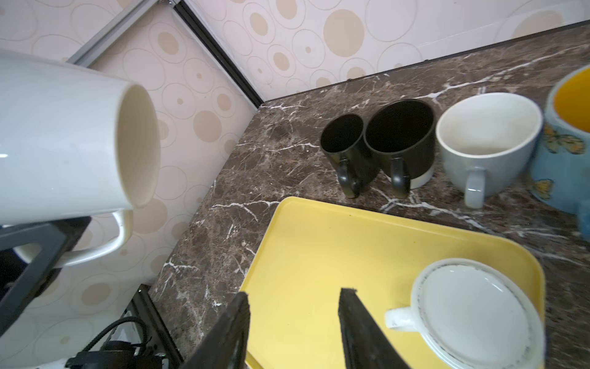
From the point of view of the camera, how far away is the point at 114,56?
1.799ft

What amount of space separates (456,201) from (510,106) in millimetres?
120

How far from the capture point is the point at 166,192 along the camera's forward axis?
0.670 m

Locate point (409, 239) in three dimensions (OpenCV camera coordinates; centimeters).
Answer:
(16.0, 7.5, 28.8)

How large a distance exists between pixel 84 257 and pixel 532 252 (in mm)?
414

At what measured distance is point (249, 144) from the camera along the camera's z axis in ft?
2.327

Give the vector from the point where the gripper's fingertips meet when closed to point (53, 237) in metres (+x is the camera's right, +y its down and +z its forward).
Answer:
(-0.158, -0.016, 0.041)

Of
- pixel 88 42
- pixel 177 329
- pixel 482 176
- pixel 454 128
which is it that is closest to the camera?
pixel 482 176

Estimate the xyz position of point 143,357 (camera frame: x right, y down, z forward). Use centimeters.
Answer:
(-29.5, 31.8, 40.0)

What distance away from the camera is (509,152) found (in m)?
0.188

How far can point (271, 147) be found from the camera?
2.044ft

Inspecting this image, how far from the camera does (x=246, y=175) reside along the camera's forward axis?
620 mm

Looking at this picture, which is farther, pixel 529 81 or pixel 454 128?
pixel 529 81

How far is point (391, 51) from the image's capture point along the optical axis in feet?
1.632

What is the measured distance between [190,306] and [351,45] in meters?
0.709

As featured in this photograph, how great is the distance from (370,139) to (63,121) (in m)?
0.308

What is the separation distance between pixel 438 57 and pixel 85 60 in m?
0.817

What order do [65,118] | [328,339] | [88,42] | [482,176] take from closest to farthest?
[65,118] < [482,176] < [328,339] < [88,42]

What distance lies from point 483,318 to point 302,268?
0.802 ft

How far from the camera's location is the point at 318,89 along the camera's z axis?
0.635 m

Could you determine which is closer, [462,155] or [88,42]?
[462,155]

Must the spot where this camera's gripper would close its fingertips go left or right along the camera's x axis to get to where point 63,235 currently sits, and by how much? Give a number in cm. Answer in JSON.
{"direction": "left", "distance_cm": 15.4}

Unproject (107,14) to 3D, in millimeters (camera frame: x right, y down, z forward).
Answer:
(-482, -403, 529)

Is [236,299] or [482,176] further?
[482,176]

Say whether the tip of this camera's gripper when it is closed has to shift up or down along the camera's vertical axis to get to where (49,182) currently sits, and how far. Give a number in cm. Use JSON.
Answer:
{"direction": "up", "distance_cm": 5.1}

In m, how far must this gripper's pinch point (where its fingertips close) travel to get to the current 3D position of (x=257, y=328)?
0.318

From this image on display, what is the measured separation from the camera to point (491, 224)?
0.251 metres
